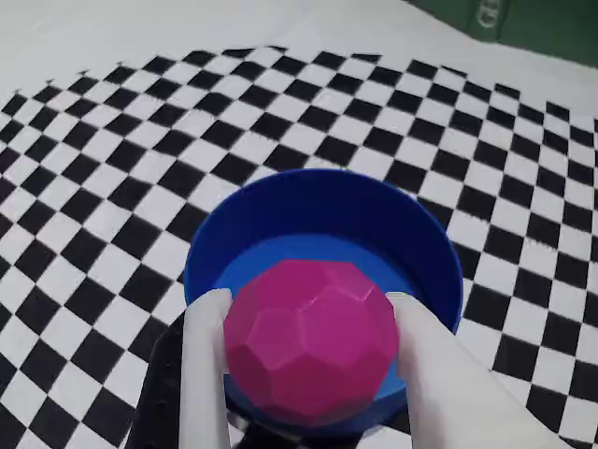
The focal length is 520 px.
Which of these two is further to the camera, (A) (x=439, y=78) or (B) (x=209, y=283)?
(A) (x=439, y=78)

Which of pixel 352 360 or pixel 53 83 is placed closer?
pixel 352 360

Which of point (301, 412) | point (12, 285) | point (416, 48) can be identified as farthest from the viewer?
point (416, 48)

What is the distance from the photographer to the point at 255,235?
0.224 meters

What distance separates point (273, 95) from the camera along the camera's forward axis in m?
0.298

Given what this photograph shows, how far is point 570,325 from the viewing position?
21.6cm

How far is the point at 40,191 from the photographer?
0.769ft

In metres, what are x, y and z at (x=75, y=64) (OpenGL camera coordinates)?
(-0.189, 0.113, -0.309)

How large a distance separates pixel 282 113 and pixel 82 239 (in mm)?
134

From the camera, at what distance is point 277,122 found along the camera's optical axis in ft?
0.929

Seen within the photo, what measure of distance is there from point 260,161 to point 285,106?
48 millimetres

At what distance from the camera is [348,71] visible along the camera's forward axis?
322mm

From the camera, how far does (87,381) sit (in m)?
0.176

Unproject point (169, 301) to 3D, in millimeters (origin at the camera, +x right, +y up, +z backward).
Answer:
(-71, -34, -206)

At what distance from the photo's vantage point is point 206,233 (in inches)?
7.44

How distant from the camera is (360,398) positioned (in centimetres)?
9.3

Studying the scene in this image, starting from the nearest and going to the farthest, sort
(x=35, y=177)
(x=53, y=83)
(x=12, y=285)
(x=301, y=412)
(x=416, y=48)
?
1. (x=301, y=412)
2. (x=12, y=285)
3. (x=35, y=177)
4. (x=53, y=83)
5. (x=416, y=48)

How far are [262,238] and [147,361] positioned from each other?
3.04 inches

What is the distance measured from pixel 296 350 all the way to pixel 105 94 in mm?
264

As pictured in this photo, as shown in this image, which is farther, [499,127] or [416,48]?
[416,48]

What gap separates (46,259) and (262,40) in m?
0.213

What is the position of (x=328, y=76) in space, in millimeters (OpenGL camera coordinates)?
(-5, 92, -316)

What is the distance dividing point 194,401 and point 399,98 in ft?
0.843
